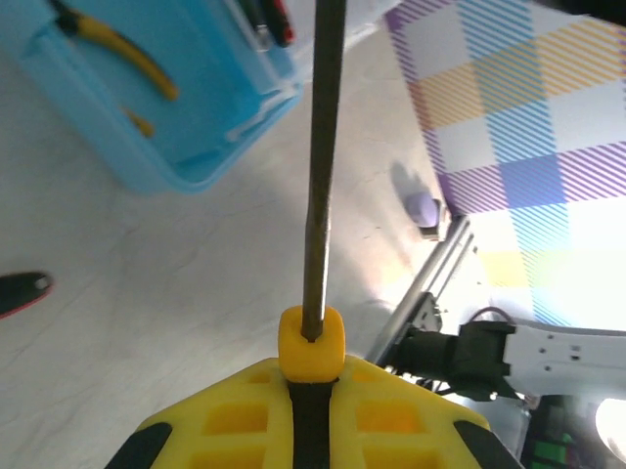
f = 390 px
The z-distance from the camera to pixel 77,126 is 24.4 cm.
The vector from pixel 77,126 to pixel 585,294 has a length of 79.8 cm.
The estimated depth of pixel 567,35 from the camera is 50.8 cm.
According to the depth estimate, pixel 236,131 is 27.4 cm from the camera.
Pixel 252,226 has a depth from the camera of 35.6 cm.
